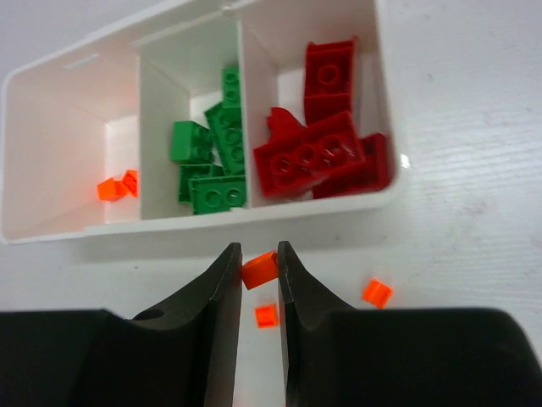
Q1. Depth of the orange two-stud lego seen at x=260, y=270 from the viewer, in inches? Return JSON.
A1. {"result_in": 5.3}

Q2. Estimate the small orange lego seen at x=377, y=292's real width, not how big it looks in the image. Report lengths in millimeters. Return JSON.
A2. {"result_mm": 15}

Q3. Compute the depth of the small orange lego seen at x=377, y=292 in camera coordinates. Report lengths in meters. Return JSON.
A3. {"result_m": 0.228}

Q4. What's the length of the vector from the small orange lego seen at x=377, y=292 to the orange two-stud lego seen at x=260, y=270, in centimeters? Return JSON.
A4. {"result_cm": 12.6}

